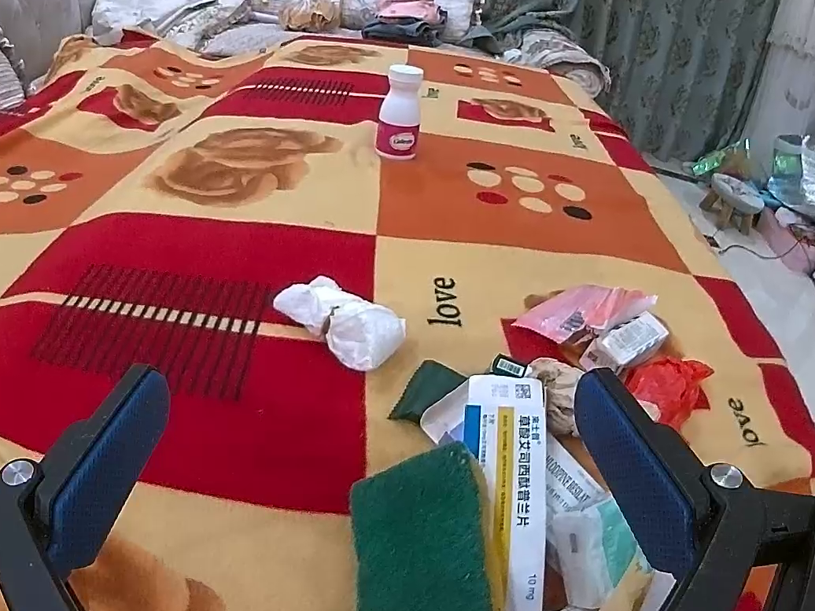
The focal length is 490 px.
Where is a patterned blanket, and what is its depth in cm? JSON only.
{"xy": [118, 221], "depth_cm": 40.5}
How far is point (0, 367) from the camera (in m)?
0.250
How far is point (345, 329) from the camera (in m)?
0.298
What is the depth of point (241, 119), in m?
0.613
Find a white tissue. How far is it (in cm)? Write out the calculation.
Position in the image: (363, 331)
Edge pixels: (302, 284), (390, 356)
Size in the image = √((390 − 302)² + (356 − 284)²) = 114 px
Real size ≈ 7.2 cm
Distance from the camera = focal length × real size / size in the image = 490 × 7.2 / 114 = 30.9 cm
